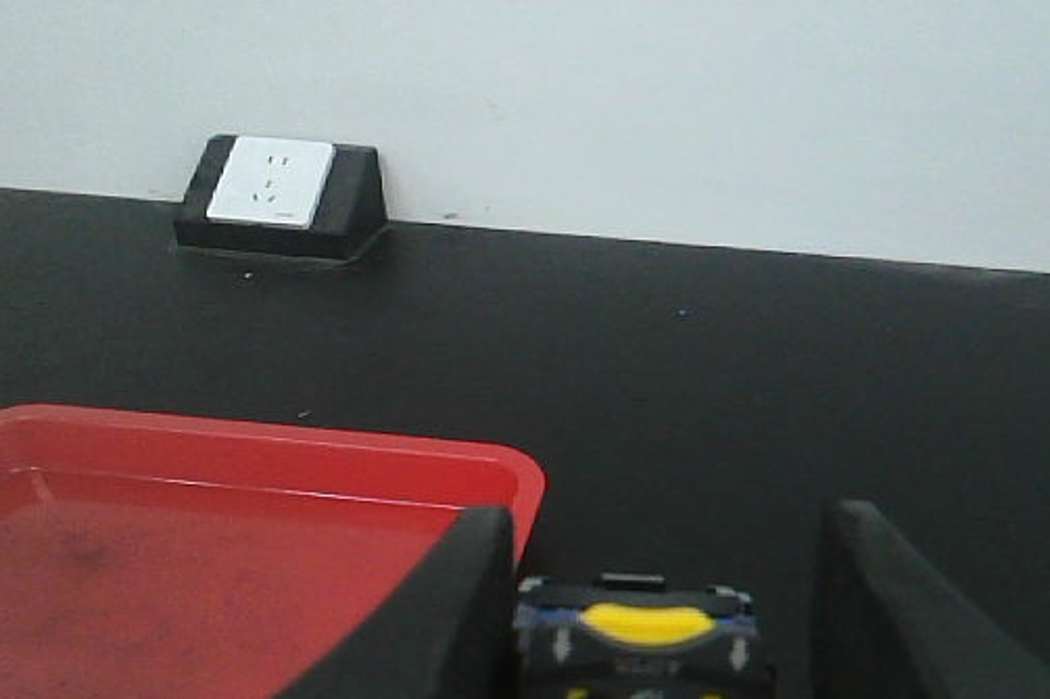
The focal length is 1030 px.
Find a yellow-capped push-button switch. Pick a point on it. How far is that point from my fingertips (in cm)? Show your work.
Where the fingertips would meet: at (664, 581), depth ≈ 12.0 cm
Yellow-capped push-button switch: at (639, 627), depth ≈ 10.5 cm
Ahead = object depth − fingertip depth = 10.5 − 12.0 = -1.5 cm
Right of the fingertips ≈ -0.3 cm
Down from the fingertips ≈ 0.1 cm
Distance = √(ahead² + right² + down²) = √((-1.5)² + (-0.3)² + 0.1²) = 1.5 cm
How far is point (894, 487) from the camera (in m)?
0.614
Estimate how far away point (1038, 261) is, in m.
0.886
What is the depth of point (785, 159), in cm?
86.7
